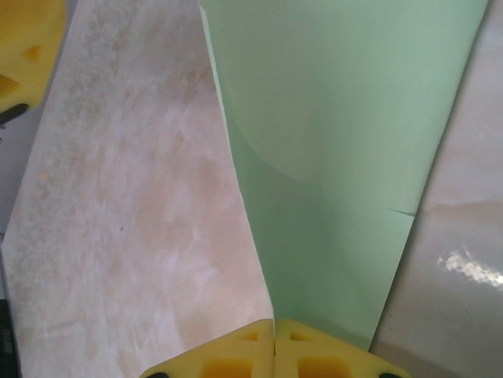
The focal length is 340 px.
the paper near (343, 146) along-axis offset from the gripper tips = 0.024 m
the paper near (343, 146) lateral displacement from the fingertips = right by 0.019 m
